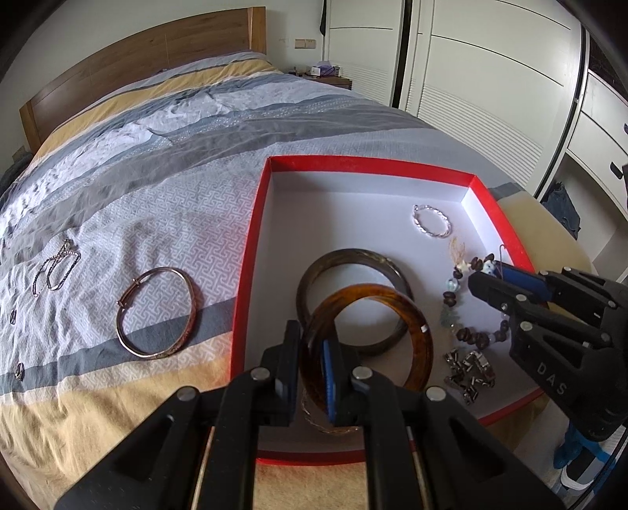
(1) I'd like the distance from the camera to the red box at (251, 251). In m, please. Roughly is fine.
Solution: 0.14
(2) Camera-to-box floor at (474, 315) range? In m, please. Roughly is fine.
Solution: 0.14
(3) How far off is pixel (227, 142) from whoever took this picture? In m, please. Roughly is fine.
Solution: 0.28
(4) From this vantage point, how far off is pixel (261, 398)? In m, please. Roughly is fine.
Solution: 0.07
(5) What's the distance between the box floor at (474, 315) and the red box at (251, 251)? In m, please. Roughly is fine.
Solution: 0.16
